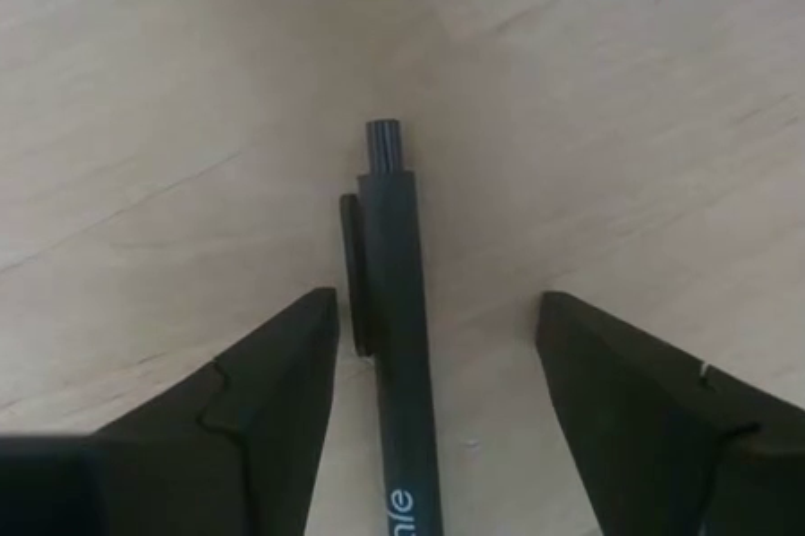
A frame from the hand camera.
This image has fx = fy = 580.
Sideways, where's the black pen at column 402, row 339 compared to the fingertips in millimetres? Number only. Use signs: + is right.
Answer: -10
